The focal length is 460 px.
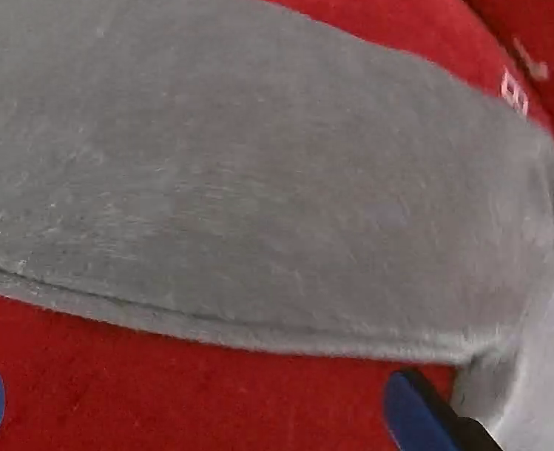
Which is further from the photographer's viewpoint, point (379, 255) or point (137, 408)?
point (379, 255)

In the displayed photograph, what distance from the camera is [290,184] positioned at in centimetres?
15.7

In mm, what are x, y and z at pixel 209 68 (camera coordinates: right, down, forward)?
(-22, -54, 150)

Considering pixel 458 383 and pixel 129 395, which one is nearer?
pixel 129 395

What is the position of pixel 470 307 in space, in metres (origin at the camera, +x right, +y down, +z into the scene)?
(0.087, 0.035, 0.188)

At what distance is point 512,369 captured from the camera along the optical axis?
0.188 m

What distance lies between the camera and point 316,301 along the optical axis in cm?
15.5

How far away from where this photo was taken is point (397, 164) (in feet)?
0.601

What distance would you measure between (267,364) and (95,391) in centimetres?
5.7

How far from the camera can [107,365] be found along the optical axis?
0.397 feet

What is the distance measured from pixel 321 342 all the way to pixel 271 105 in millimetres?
85

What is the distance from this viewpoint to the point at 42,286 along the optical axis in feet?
0.373

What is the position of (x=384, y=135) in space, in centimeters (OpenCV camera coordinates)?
(4.5, -3.7, 18.3)

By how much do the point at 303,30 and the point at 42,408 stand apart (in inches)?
6.66

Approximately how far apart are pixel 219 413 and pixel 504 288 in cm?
14.6

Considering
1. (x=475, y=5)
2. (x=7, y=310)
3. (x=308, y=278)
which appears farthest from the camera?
(x=475, y=5)

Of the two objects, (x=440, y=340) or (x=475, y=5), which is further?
(x=475, y=5)

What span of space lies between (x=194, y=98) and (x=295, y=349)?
0.090m

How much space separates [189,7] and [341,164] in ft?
0.265

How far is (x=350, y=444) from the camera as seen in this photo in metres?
0.157

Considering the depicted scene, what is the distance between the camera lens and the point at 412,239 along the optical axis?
7.05 inches

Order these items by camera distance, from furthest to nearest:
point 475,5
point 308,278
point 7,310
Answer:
point 475,5, point 308,278, point 7,310

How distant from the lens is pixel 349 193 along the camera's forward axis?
16.8 centimetres
